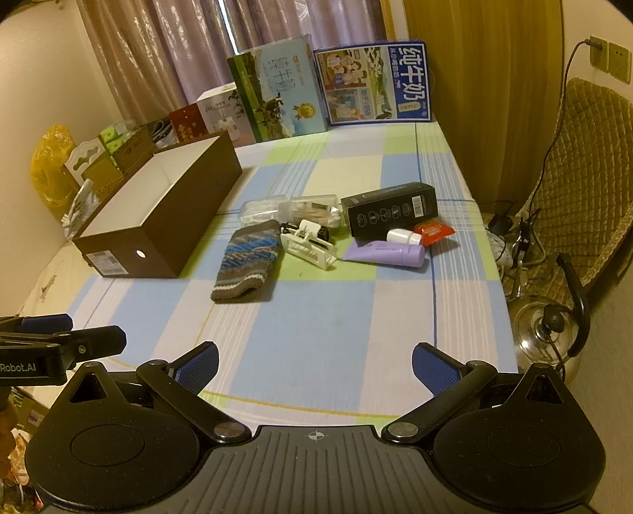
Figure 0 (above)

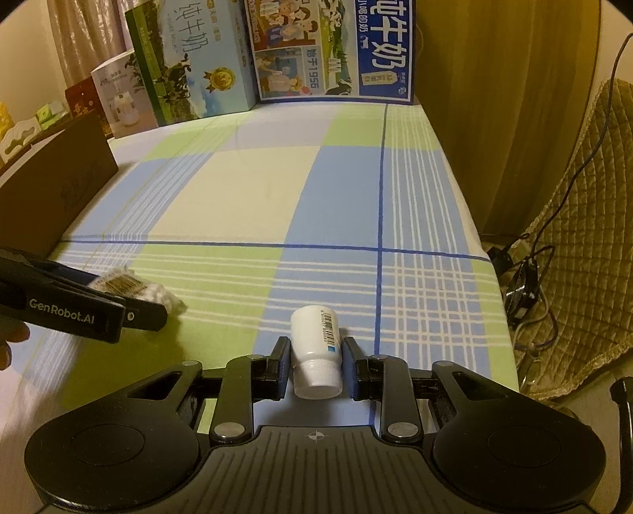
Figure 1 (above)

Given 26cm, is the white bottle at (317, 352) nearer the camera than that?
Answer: yes
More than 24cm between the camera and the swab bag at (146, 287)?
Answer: no
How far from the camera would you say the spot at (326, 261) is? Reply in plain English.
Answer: The camera's distance to the spot at (326, 261) comes out to 21.7cm.
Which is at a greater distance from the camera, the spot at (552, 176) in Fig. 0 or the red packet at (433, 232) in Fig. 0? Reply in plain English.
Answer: In terms of distance to the camera, between the spot at (552, 176) in Fig. 0 and the red packet at (433, 232) in Fig. 0 the larger belongs to the spot at (552, 176) in Fig. 0.
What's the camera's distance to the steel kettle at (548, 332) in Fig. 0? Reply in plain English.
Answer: The range from the camera to the steel kettle at (548, 332) in Fig. 0 is 37.7cm.
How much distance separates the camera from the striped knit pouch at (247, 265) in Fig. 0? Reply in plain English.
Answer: Along the camera's viewing axis, the striped knit pouch at (247, 265) in Fig. 0 is 40.6cm out.
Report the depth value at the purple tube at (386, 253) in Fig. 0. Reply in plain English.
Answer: The estimated depth of the purple tube at (386, 253) in Fig. 0 from the camera is 37.2cm.
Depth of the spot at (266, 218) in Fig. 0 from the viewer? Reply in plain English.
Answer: The estimated depth of the spot at (266, 218) in Fig. 0 from the camera is 49.4cm.
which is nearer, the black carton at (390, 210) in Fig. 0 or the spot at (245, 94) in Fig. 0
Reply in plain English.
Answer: Out of the black carton at (390, 210) in Fig. 0 and the spot at (245, 94) in Fig. 0, closest to the camera is the black carton at (390, 210) in Fig. 0.
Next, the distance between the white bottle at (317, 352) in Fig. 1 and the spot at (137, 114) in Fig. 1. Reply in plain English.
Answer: distance from the white bottle at (317, 352) in Fig. 1 to the spot at (137, 114) in Fig. 1 is roughly 60.0cm
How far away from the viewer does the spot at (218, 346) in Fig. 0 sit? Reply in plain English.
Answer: The camera's distance to the spot at (218, 346) in Fig. 0 comes out to 35.0cm.
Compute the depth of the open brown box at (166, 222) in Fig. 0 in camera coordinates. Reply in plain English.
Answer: The open brown box at (166, 222) in Fig. 0 is at a depth of 42.6cm.
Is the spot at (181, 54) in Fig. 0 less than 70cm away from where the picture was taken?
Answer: no
